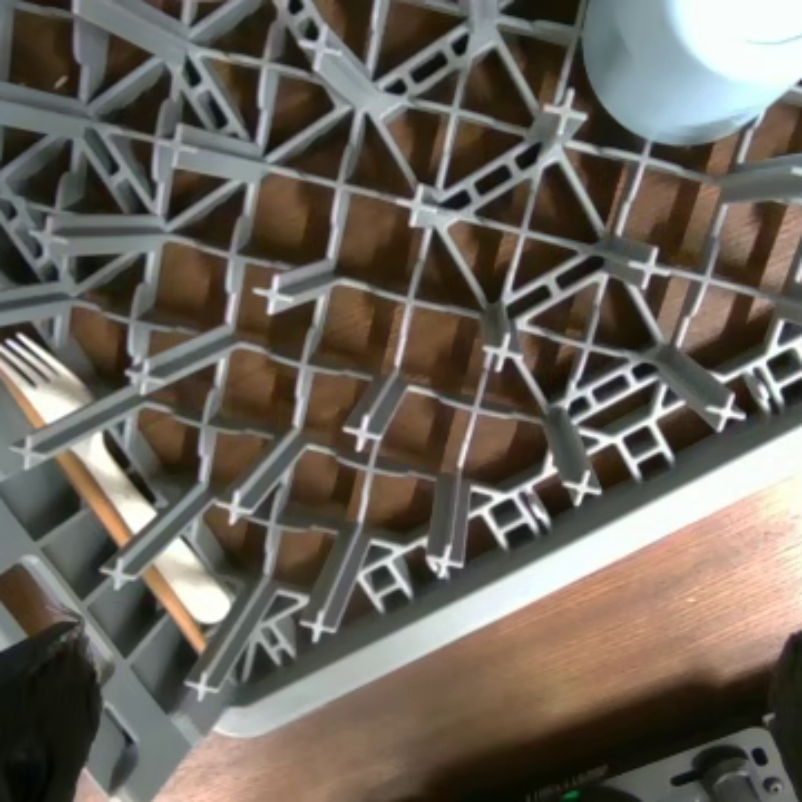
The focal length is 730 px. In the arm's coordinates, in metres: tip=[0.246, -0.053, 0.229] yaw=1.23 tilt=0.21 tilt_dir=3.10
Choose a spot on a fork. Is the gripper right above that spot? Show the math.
Fork: at (43, 368)
Spot straight below the gripper: (473, 357)
Gap right in the picture ≈ -0.188 m
Gap up in the picture ≈ -0.004 m
Picture right, in the arm's axes = (cos(yaw), sin(yaw)) = (cos(1.23), sin(1.23)) = (0.334, 0.942)
Picture up, in the arm's axes = (-sin(yaw), cos(yaw)) = (-0.942, 0.334)
Move = gap right · picture right + gap up · picture up = -0.188 · (0.334, 0.942) + (-0.004) · (-0.942, 0.334) = (-0.059, -0.178) m
Goal = tip + move = (0.246, -0.053) + (-0.059, -0.178) = (0.187, -0.231) m
Distance to move = √((-0.059)² + (-0.178)²) = 0.188 m
Lined up (within 0.02 m)? 0.188 ≥ 0.02, so no
